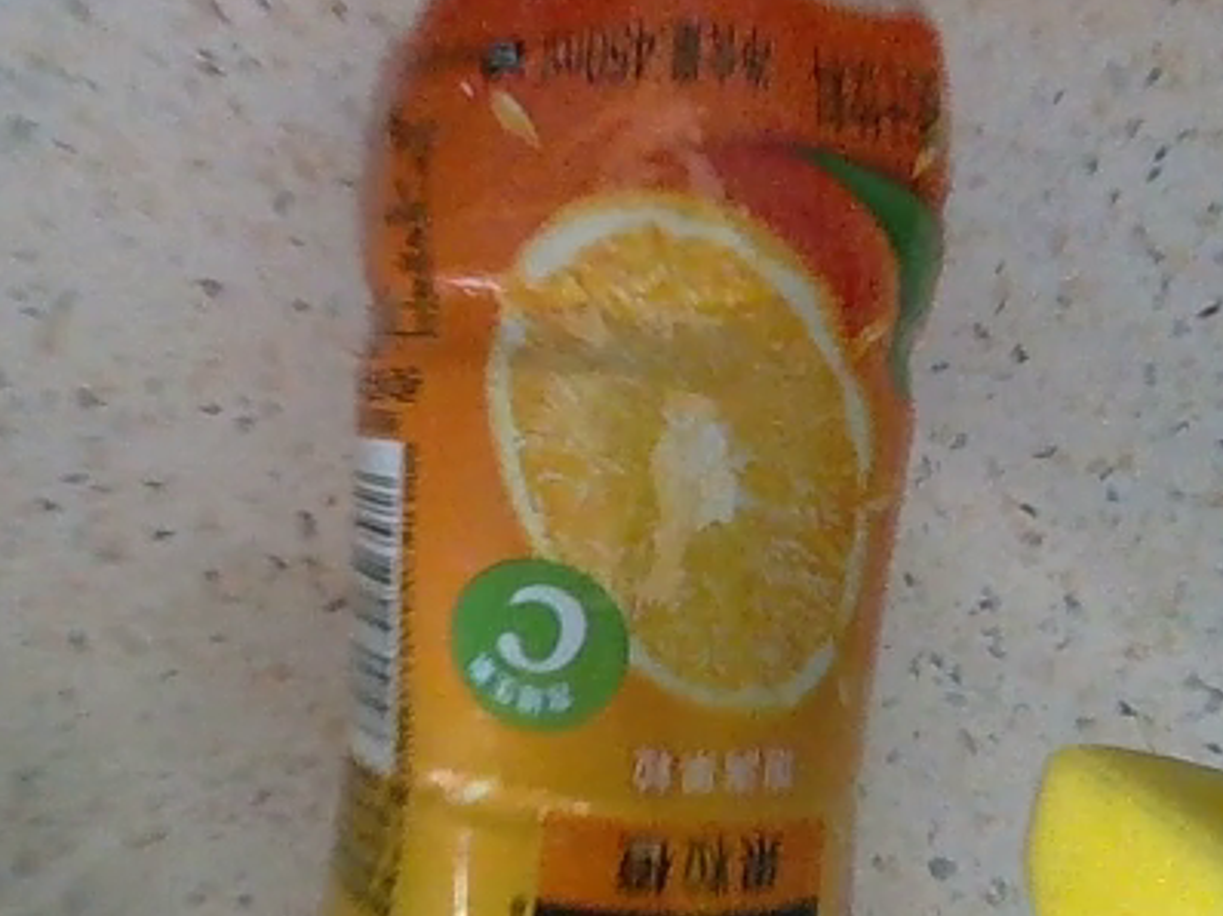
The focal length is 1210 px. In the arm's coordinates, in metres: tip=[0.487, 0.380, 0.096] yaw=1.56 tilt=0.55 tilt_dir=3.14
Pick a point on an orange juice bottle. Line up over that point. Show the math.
Orange juice bottle: at (652, 539)
Where the gripper would land: (474, 756)
Gap right in the picture ~ 0.016 m
Gap up in the picture ~ 0.020 m
Picture right, in the arm's axes = (cos(yaw), sin(yaw)) = (cos(1.56), sin(1.56)) = (0.011, 1.000)
Picture up, in the arm's axes = (-sin(yaw), cos(yaw)) = (-1.000, 0.011)
Move = gap right * picture right + gap up * picture up = 0.016 * (0.011, 1.000) + 0.020 * (-1.000, 0.011) = (-0.020, 0.016) m
New position = tip + move = (0.487, 0.380) + (-0.020, 0.016) = (0.467, 0.396) m
Length of the move = sqrt((-0.020)**2 + 0.016**2) = 0.026 m
Lined up already (within 0.02 m)? 0.026 >= 0.02, so no
